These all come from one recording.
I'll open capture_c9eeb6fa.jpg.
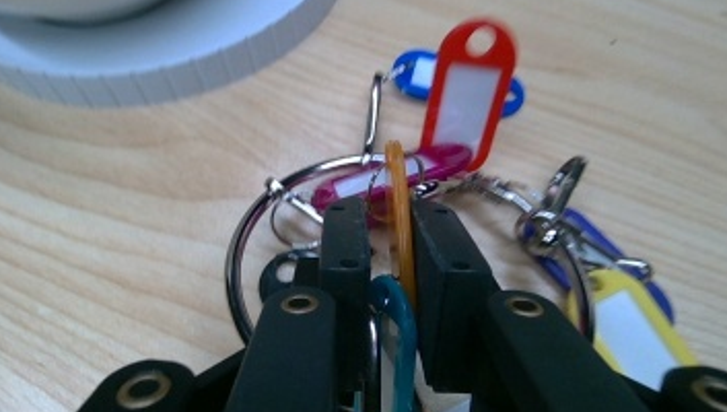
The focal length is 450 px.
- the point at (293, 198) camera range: 13.9cm.
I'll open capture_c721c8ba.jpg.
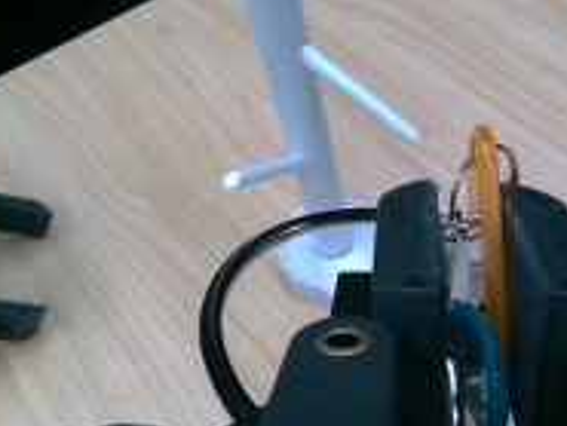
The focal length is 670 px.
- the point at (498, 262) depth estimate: 9.2cm.
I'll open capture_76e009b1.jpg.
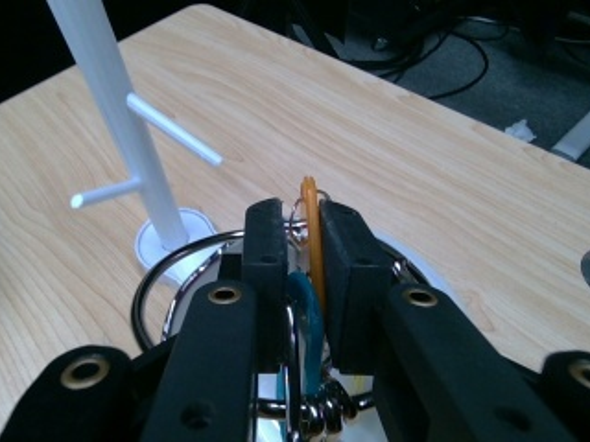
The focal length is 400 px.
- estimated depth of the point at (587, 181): 32.8cm.
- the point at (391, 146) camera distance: 35.7cm.
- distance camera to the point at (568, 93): 142.5cm.
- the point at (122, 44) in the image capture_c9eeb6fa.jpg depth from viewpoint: 15.4cm.
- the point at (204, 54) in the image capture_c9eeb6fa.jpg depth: 15.2cm.
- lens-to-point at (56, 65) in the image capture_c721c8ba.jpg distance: 52.6cm.
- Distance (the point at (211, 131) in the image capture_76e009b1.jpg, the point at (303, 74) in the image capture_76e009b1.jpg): 12.3cm.
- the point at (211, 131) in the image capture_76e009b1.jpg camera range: 37.6cm.
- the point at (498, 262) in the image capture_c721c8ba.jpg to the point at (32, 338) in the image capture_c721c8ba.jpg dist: 32.6cm.
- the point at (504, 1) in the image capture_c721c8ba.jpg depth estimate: 46.5cm.
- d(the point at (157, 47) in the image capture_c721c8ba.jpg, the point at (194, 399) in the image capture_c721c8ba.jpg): 28.5cm.
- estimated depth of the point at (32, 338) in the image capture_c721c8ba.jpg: 37.2cm.
